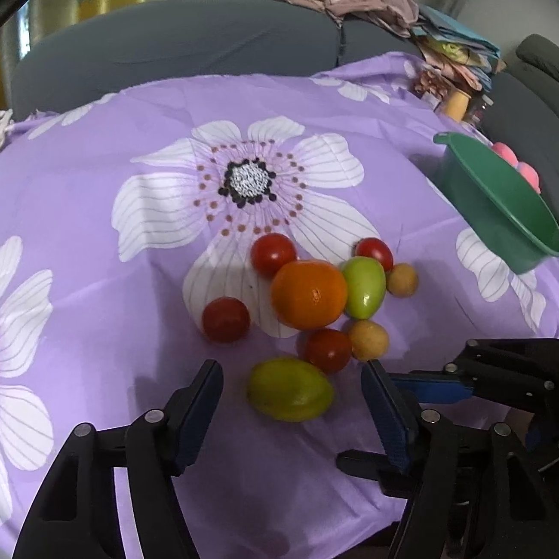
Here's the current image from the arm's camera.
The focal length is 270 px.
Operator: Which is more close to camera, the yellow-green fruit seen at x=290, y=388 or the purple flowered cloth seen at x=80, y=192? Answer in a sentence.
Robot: Of the yellow-green fruit seen at x=290, y=388 and the purple flowered cloth seen at x=80, y=192, the camera is closer to the yellow-green fruit.
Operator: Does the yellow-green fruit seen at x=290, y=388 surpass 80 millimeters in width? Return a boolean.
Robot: False
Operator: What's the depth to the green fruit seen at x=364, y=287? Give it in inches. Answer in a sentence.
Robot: Along the camera's viewing axis, the green fruit seen at x=364, y=287 is 6 inches out.
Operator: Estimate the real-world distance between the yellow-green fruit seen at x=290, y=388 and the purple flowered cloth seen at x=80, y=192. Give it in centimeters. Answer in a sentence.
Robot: The direct distance between the yellow-green fruit seen at x=290, y=388 and the purple flowered cloth seen at x=80, y=192 works out to 25 centimeters.
